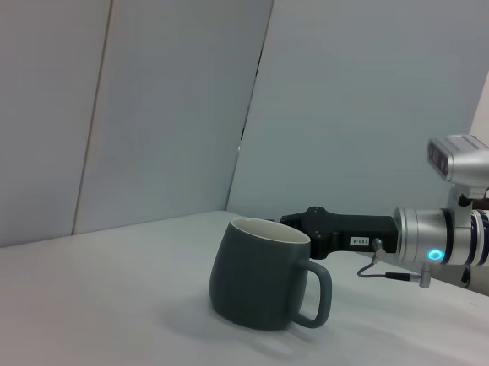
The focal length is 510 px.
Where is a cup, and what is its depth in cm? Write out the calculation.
Location: (258, 273)
Opposite edges: (213, 265), (331, 288)
Span in the image = sqrt((331 - 213)**2 + (288 - 265)**2) = 120 px
Real span ~ 11.6 cm
Distance from the camera = focal length * real span / span in the image = 510 * 11.6 / 120 = 49.3 cm
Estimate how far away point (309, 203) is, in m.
0.964
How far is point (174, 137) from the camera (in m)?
0.760
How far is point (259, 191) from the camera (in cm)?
98.4
